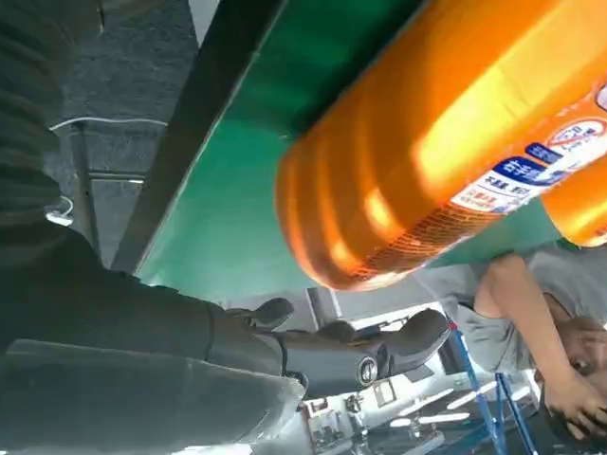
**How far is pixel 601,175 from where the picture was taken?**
26.4 centimetres

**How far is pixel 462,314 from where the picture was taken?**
93.4 centimetres

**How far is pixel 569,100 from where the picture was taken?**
9.6 centimetres

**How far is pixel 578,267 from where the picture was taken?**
94.4 centimetres

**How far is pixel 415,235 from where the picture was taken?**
14.8 centimetres

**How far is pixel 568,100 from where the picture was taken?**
9.6 centimetres

